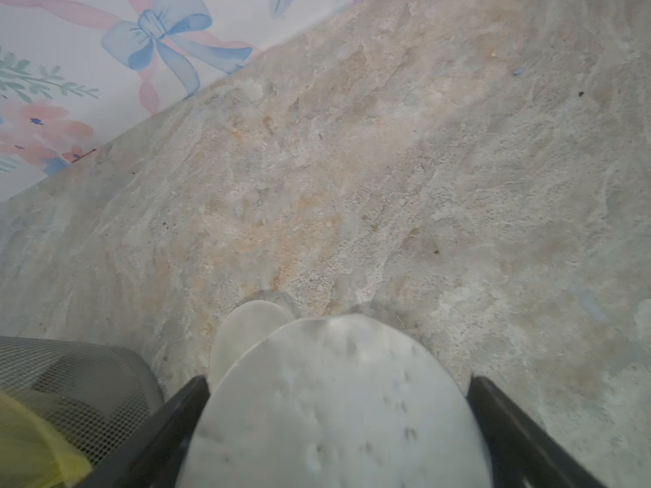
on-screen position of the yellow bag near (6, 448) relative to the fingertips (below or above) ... below
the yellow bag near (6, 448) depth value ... 162 mm
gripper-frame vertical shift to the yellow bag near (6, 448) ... down 88 mm
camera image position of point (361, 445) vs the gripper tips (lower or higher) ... lower
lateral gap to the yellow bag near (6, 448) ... left 189 mm
